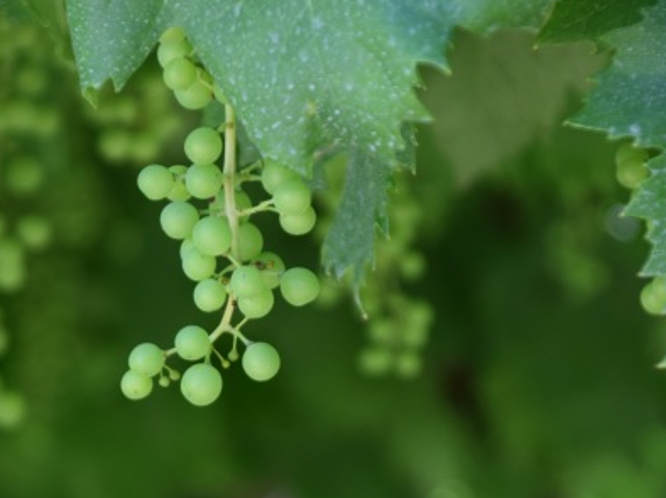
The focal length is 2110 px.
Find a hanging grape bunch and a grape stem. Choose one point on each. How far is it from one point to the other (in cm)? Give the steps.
Hanging grape bunch: pixel (220, 245), depth ≈ 54.1 cm
Grape stem: pixel (230, 176), depth ≈ 54.9 cm
Difference in the image plane ≈ 1.8 cm
Depth difference = 54.9 − 54.1 = 0.8 cm
Straight-line distance = √(difference in the image plane² + depth difference²) = √(1.8² + 0.8²) = 2.0 cm
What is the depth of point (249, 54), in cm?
53.2
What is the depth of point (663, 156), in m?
0.534
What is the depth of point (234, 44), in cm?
53.5
